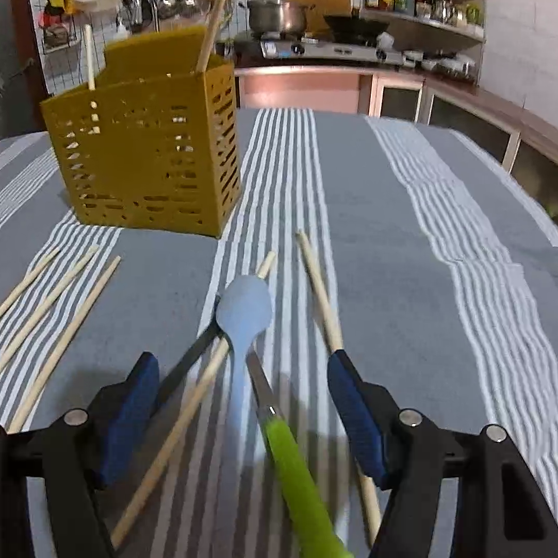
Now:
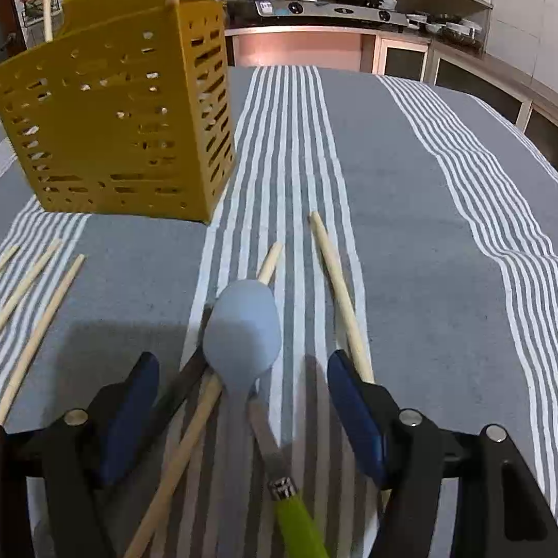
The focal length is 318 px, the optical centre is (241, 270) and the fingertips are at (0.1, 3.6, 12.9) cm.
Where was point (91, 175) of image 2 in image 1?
[127, 196]
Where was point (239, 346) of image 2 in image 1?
[242, 316]
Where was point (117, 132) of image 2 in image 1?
[150, 164]
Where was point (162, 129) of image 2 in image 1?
[187, 164]
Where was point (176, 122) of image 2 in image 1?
[198, 160]
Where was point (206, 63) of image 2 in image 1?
[222, 114]
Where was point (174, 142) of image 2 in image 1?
[196, 174]
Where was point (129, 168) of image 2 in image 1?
[158, 192]
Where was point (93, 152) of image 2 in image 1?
[130, 178]
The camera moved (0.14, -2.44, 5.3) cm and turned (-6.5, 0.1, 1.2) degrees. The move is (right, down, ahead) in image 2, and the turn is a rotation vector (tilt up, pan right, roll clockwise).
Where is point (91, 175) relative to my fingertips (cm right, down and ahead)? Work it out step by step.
Same point in image 1: (127, 196)
Lens distortion: too large to triangulate
Estimated depth ≈ 18.3 cm
Right of the camera ≈ -9.7 cm
Down from the camera ≈ -6.2 cm
From the fingertips = (right, down, depth) - fingertips = (-9.7, -6.2, 18.3) - (0.1, 3.6, 12.9) = (-9.8, -9.8, 5.4) cm
Between the fingers? no
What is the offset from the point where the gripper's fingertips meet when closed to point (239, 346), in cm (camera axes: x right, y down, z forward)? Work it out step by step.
Same point in image 1: (242, 316)
Lens distortion: small
With the camera's turn undone = (242, 316) rotated by (6.5, -0.1, -1.2) degrees = (242, 280)
Shift in y = 280 - 346 = -66 px
Pixels from centre = 280 - 270 = 10 px
Depth = (focal length × move down - pixels from centre × move ahead) / shift = (318 × (-2.44) - 10 × 5.3) / (-66) = (-775.92 - 53) / (-66) = -828.92 / (-66) = 12.6 cm
Right of the camera = (x - centre x) × depth / focal length = (239 - 241) × 12.6 / 318 = -0.1 cm
Down from the camera = (y - centre y) × depth / focal length = (346 - 270) × 12.6 / 318 = 3.0 cm
From the fingertips = (right, down, depth) - fingertips = (-0.1, 3.0, 12.6) - (0.1, 3.6, 12.9) = (-0.2, -0.6, -0.3) cm
Between the fingers? yes
